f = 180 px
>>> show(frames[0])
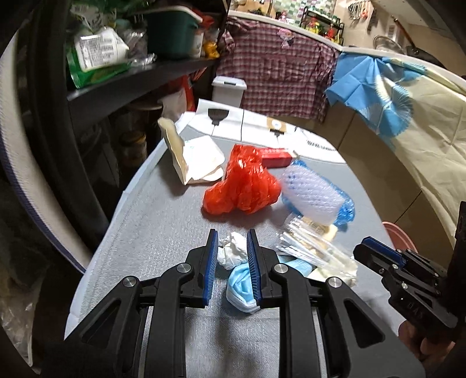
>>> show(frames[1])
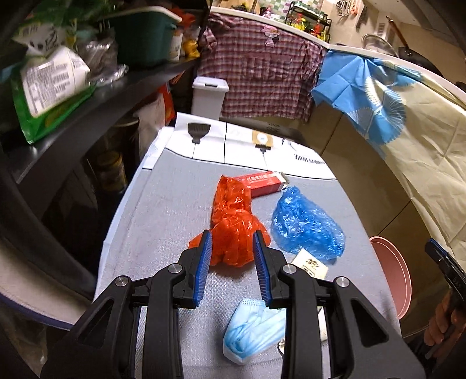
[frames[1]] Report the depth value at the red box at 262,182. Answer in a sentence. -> I'd estimate 31.6 centimetres.
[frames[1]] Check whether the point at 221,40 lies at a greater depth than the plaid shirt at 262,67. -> no
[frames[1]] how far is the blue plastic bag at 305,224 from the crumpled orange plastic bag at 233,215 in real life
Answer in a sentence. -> The distance is about 13.6 centimetres.
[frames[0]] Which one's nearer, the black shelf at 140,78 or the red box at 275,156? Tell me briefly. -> Closer: the black shelf
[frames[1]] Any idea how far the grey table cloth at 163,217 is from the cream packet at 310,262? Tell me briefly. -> roughly 21.1 centimetres
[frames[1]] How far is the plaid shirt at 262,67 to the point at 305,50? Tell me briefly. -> Estimated: 32.2 centimetres.
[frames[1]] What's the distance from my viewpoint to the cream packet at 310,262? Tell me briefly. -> 21.3 centimetres from the camera.
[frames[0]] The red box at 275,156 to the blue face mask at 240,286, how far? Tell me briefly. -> Estimated: 25.2 centimetres.
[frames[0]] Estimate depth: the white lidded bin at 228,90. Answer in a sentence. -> It's about 87.6 centimetres away.
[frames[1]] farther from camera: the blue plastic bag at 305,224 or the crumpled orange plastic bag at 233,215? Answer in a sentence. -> I think the blue plastic bag.
